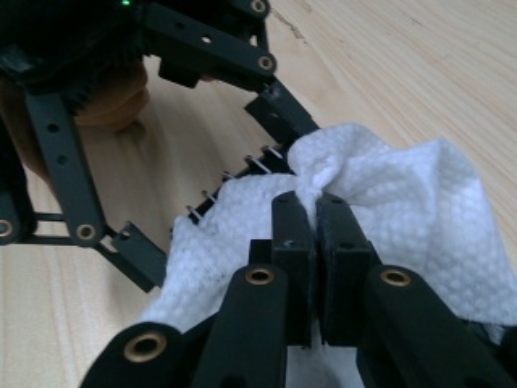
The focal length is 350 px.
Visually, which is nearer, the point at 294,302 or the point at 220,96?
the point at 294,302

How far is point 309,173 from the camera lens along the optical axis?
98 millimetres

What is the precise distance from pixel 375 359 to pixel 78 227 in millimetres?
91

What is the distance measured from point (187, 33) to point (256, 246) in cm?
8.0

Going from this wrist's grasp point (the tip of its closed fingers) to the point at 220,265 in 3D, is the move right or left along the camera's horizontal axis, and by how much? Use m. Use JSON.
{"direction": "left", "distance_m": 0.023}

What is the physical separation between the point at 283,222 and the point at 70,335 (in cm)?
11.1

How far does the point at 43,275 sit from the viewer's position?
157mm

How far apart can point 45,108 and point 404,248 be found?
112mm

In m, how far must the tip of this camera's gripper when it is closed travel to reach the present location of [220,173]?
0.08

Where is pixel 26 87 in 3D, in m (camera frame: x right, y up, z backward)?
(-0.070, 0.032, -0.108)

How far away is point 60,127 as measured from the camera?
109mm

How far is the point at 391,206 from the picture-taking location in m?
0.10

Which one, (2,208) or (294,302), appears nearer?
(294,302)

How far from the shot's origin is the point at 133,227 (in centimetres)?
11.8

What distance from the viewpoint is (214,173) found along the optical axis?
182 mm

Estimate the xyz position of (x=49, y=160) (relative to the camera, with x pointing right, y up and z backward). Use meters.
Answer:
(-0.063, 0.010, -0.108)

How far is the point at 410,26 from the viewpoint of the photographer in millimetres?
244

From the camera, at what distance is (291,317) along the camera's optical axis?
0.07 metres

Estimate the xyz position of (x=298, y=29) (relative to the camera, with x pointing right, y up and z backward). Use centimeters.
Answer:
(2.9, 11.9, -25.4)

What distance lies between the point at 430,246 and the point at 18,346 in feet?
0.51

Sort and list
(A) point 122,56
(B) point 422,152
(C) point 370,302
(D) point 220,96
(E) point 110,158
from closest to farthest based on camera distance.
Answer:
(C) point 370,302 < (B) point 422,152 < (A) point 122,56 < (E) point 110,158 < (D) point 220,96

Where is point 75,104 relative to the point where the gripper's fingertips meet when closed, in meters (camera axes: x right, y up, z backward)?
(-0.071, 0.035, -0.001)

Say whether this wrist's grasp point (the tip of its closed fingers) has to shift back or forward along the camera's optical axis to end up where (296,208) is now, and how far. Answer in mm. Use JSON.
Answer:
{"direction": "back", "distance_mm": 23}

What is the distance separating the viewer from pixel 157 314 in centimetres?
8.9

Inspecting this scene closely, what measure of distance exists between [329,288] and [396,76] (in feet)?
0.60

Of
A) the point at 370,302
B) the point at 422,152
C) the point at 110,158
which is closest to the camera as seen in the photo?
the point at 370,302

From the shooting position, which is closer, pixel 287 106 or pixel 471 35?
pixel 287 106
